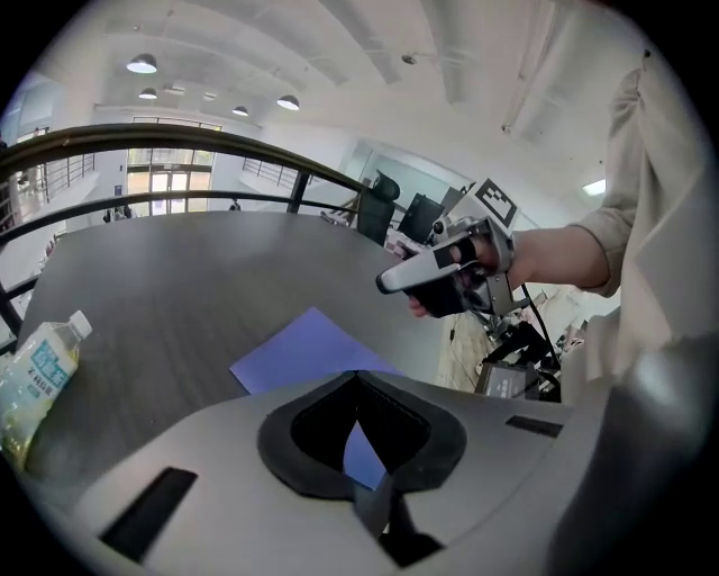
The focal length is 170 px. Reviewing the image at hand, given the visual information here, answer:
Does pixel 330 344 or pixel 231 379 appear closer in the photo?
pixel 231 379

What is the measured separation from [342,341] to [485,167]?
157.88 inches

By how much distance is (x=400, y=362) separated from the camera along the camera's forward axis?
29.8 cm

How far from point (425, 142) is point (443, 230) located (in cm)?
408.1

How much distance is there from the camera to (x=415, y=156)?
2985 millimetres

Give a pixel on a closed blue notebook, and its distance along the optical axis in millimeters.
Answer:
(301, 352), 231 millimeters

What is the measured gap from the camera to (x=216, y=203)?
4382 millimetres

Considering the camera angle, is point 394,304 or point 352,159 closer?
point 394,304

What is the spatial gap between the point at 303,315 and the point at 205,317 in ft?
0.519

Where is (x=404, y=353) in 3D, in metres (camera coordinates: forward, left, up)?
(0.322, -0.100, -0.134)

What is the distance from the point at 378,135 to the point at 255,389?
15.518ft

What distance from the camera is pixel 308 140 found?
12.662ft

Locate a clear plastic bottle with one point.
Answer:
(34,377)

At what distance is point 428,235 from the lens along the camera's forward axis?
5.613ft

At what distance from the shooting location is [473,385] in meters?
1.452

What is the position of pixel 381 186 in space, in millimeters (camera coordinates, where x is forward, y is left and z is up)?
(1104, -186, 729)

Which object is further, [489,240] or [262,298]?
[262,298]

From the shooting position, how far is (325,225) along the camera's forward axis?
81.5cm

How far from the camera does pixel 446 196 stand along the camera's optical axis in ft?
13.259
